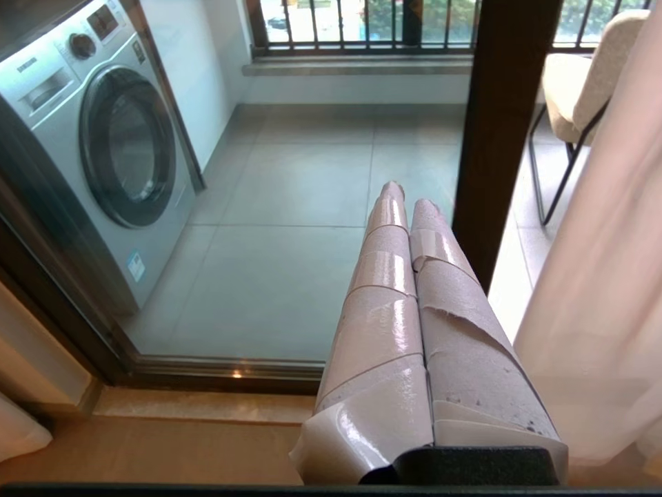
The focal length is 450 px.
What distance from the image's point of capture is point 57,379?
3.636ft

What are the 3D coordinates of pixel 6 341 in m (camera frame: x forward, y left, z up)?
(0.952, 0.653, -0.188)

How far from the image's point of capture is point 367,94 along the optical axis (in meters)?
0.55

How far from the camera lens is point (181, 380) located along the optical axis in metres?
1.20

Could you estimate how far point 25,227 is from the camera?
81.0 cm

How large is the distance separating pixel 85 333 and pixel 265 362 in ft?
1.36

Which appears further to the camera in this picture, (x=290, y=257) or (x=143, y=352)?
(x=143, y=352)

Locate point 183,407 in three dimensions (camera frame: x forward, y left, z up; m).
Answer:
(1.184, 0.380, -0.412)

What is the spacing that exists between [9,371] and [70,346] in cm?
12.2

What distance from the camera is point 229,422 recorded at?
114.5 cm

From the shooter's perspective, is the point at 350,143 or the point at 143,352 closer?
the point at 350,143

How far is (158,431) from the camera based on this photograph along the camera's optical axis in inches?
45.62

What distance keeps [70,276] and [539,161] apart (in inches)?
58.31

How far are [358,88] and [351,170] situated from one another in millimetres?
128

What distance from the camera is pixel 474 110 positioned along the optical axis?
0.53m

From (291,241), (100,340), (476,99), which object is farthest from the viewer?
(100,340)

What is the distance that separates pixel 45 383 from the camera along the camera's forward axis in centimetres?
108.2

